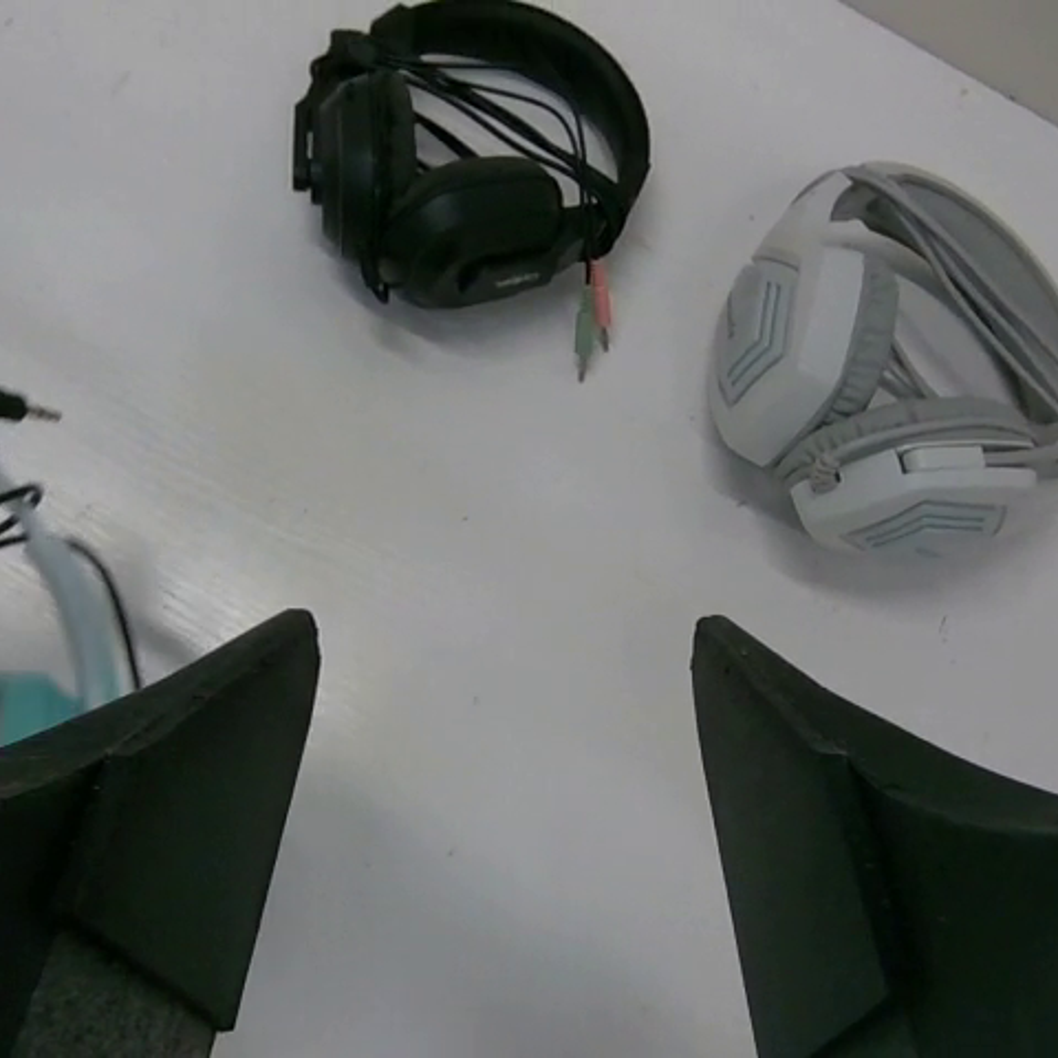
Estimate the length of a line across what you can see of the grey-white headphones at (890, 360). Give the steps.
Actual size ≈ 16.8 cm
Edges: (771, 231), (1030, 511)
Size in pixels = √((1030 − 771)² + (511 − 231)²) = 381 px
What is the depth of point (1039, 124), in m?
0.546
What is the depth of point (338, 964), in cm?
33.0
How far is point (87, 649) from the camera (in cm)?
21.6
